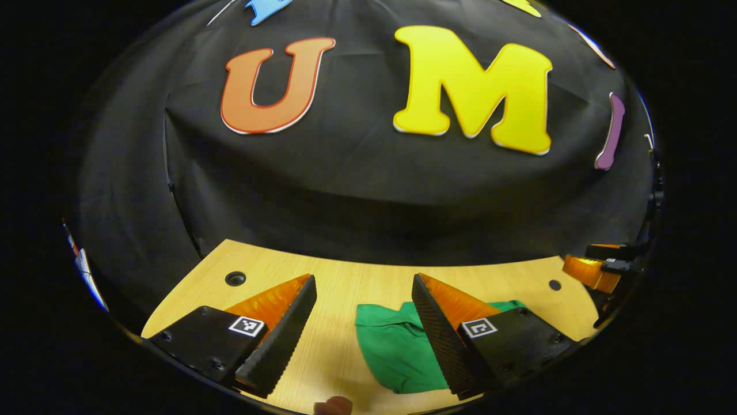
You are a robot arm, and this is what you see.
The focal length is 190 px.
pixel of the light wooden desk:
column 345, row 282
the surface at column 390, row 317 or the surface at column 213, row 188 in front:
surface at column 390, row 317
